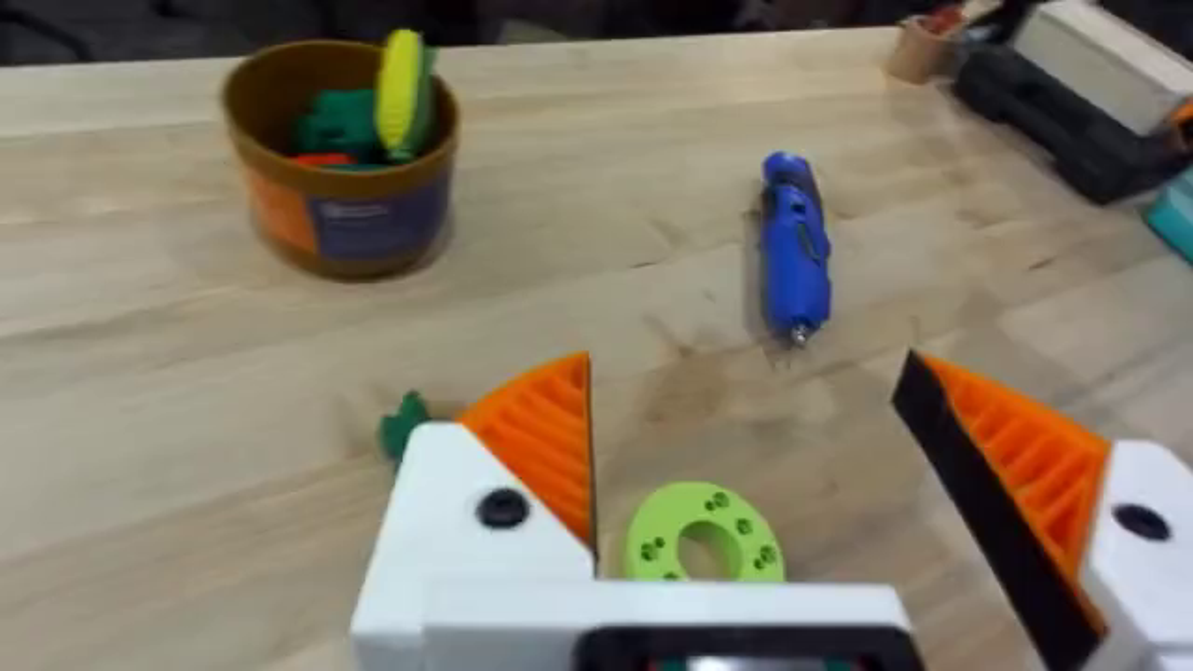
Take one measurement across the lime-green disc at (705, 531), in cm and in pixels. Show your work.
Physical size ≈ 8.3 cm
Edges: (629, 530), (771, 533)
Apparent size = √((771 - 629)² + (533 - 530)²) = 142 px
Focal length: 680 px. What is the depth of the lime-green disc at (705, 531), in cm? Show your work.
Depth = focal length · physical size / apparent size = 680 · 8.3 / 142 = 39.7 cm
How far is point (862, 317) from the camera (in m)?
0.547
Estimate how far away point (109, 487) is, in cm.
34.5
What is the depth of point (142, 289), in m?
0.423
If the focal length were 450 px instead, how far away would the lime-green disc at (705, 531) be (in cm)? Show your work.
Depth = focal length · physical size / apparent size = 450 · 8.3 / 142 = 26.3 cm
